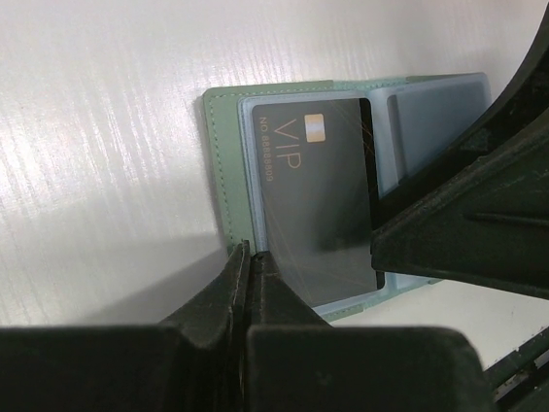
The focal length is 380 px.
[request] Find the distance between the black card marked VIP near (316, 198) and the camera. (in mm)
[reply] roughly 159 millimeters
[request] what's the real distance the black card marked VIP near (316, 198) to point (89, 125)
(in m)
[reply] roughly 0.089 meters
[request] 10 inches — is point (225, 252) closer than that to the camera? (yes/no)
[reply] yes
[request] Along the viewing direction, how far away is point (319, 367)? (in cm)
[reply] roughly 3.1 centimeters
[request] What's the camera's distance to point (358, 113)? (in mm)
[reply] roughly 166 millimeters
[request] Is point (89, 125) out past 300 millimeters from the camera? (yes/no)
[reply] no
